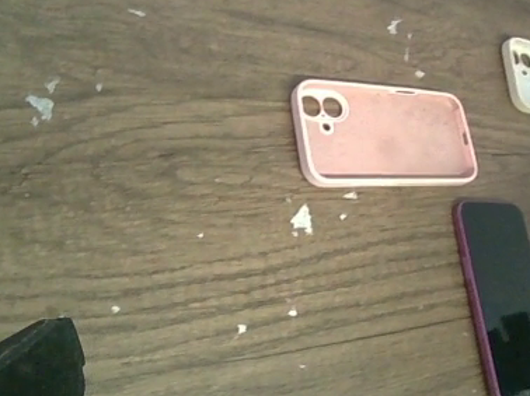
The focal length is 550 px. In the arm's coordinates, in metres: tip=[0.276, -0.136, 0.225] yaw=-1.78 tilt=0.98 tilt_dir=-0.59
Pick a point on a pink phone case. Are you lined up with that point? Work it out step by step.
Pink phone case: at (363, 133)
Going straight down, the gripper lands at: (117, 389)
Offset right in the image ≈ 0.144 m
Offset up in the image ≈ 0.173 m
Image right, in the arm's axes = (cos(yaw), sin(yaw)) = (cos(-1.78), sin(-1.78)) = (-0.208, -0.978)
Image up, in the arm's axes = (-sin(yaw), cos(yaw)) = (0.978, -0.208)
Move = offset right × image right + offset up × image up = 0.144 × (-0.208, -0.978) + 0.173 × (0.978, -0.208) = (0.139, -0.177) m
Goal = tip + move = (0.276, -0.136) + (0.139, -0.177) = (0.415, -0.313) m
Distance to move = √(0.139² + (-0.177)²) = 0.225 m
Lined up (within 0.02 m)? 0.225 ≥ 0.02, so no
